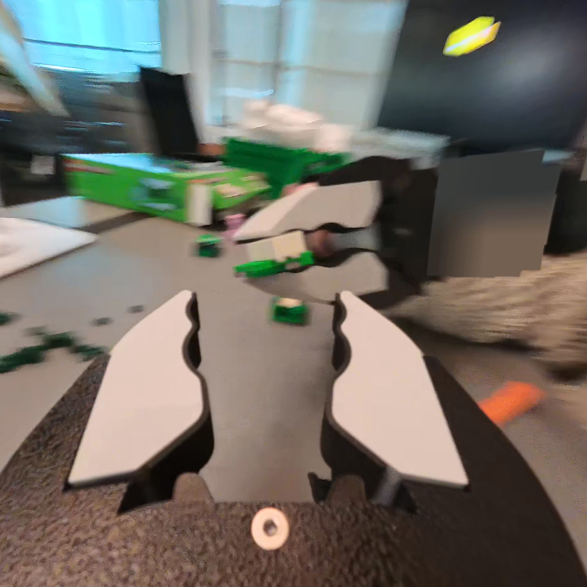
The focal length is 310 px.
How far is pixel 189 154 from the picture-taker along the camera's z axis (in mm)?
1169

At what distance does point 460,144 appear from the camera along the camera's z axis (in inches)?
104.51

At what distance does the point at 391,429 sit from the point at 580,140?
3.22 m

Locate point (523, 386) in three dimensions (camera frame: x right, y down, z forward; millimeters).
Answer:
(184, 77, 262)

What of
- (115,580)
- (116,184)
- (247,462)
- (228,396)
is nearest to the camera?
(115,580)

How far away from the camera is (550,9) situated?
221.6 centimetres

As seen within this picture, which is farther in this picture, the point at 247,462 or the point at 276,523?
the point at 247,462

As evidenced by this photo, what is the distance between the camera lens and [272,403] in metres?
0.21

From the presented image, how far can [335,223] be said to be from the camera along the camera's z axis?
189 millimetres

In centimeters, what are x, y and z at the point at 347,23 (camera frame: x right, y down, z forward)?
(55.3, -292.0, 363.2)

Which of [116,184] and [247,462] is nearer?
[247,462]

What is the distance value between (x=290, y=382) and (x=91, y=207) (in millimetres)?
531

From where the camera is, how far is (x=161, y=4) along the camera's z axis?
360.1 cm

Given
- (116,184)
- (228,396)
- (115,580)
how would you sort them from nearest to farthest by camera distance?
(115,580), (228,396), (116,184)

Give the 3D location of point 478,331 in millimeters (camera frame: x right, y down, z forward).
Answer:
(187, 40, 331)

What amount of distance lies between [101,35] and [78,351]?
222.41 inches

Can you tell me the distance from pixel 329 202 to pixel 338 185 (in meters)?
0.01

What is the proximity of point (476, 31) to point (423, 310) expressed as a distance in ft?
9.38

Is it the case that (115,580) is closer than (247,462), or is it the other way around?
(115,580)

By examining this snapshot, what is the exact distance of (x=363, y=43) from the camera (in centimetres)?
367.3

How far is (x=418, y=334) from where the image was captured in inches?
13.31

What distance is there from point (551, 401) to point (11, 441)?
0.39m

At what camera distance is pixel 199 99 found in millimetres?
4011
